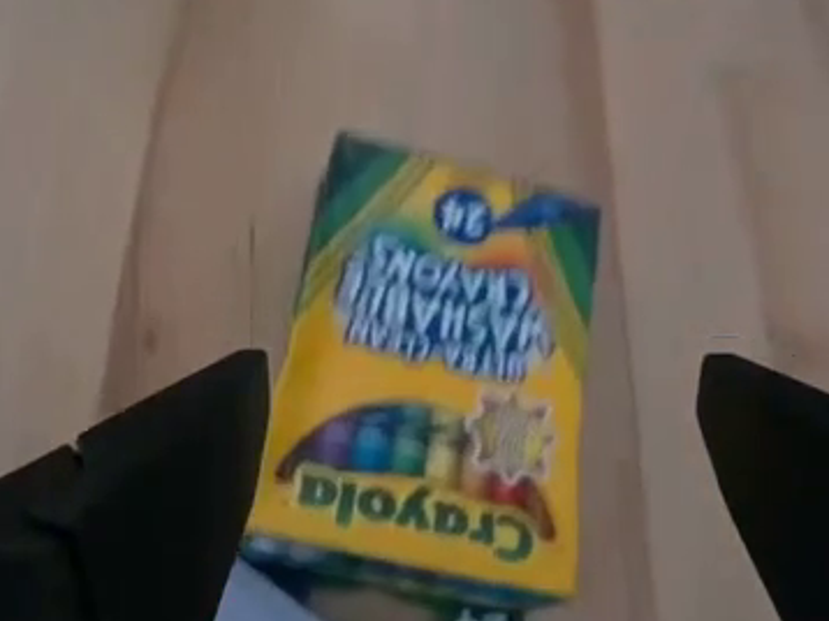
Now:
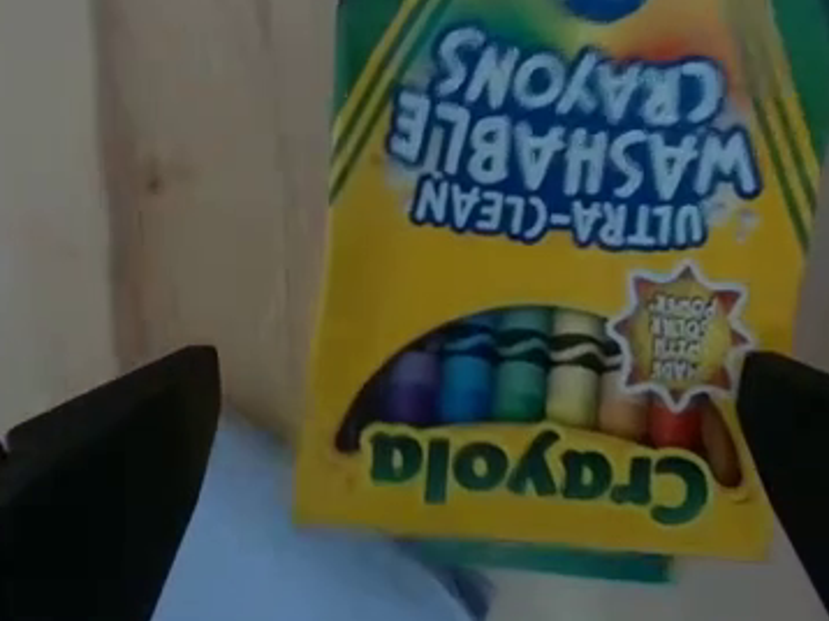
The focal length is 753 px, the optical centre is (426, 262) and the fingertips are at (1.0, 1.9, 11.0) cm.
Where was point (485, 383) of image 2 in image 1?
[384, 447]
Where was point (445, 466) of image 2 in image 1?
[352, 501]
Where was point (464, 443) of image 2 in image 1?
[367, 486]
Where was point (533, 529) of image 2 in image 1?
[412, 553]
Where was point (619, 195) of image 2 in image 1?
[473, 342]
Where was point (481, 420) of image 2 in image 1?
[380, 470]
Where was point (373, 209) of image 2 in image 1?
[322, 329]
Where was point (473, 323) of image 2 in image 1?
[379, 408]
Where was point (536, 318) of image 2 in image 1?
[420, 411]
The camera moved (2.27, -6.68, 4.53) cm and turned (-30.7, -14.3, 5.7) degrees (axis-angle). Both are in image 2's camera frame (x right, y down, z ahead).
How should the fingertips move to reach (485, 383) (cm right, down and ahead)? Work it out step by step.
Match in image 1: (384, 447)
Lens distortion: small
Corrected for the turn = (384, 447) rotated by (30.7, 14.3, -5.7) degrees = (577, 25)
Shift in y = 25 - 383 = -358 px
Pixels from centre = 25 - 262 = -237 px
Depth = (focal length × move down - pixels from centre × move ahead) / shift = (753 × (-6.68) - (-237) × 4.53) / (-358) = (-5030.04 - (-1073.61)) / (-358) = -3956.43 / (-358) = 11.1 cm
Right of the camera = (x - centre x) × depth / focal length = (485 - 426) × 11.1 / 753 = 0.9 cm
Down from the camera = (y - centre y) × depth / focal length = (383 - 262) × 11.1 / 753 = 1.8 cm
From the fingertips = (right, down, depth) - fingertips = (0.9, 1.8, 11.1) - (1.0, 1.9, 11.0) = (-0.1, -0.1, 0.1) cm
Is that point where the fingertips would close? yes
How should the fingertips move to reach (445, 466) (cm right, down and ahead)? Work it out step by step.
Match in image 1: (352, 501)
Lens distortion: small
Corrected for the turn = (352, 501) rotated by (30.7, 14.3, -5.7) degrees = (548, 82)
Shift in y = 82 - 466 = -384 px
Pixels from centre = 82 - 262 = -180 px
Depth = (focal length × move down - pixels from centre × move ahead) / shift = (753 × (-6.68) - (-180) × 4.53) / (-384) = (-5030.04 - (-815.4)) / (-384) = -4214.64 / (-384) = 11.0 cm
Right of the camera = (x - centre x) × depth / focal length = (445 - 426) × 11.0 / 753 = 0.3 cm
Down from the camera = (y - centre y) × depth / focal length = (466 - 262) × 11.0 / 753 = 3.0 cm
From the fingertips = (right, down, depth) - fingertips = (0.3, 3.0, 11.0) - (1.0, 1.9, 11.0) = (-0.7, 1.1, 0.0) cm
Is that point where the fingertips would close? maybe
